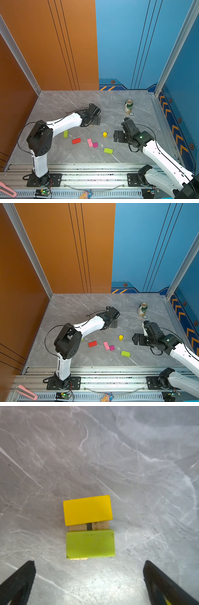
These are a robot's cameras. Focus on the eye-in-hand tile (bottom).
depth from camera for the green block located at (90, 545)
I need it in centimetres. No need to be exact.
~14 cm

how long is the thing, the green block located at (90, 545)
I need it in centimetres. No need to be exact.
~6 cm

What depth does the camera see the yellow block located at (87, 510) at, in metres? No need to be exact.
~0.14 m

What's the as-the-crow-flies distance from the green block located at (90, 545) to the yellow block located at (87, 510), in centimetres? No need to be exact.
~4 cm

